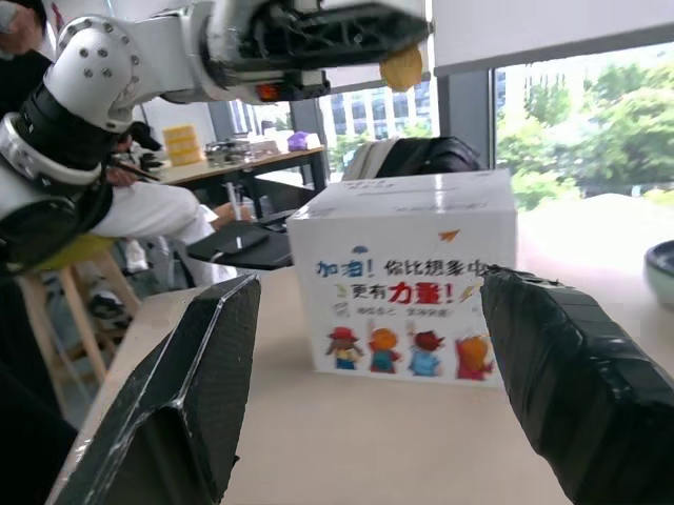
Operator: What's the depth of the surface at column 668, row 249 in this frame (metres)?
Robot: 0.383 metres
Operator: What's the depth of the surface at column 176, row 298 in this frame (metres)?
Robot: 0.589 metres
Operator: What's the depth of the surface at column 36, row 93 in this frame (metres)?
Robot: 0.256 metres
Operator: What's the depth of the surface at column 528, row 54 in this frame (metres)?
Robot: 0.730 metres
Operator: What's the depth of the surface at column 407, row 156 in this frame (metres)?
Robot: 0.898 metres
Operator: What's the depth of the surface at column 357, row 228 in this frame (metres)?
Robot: 0.313 metres
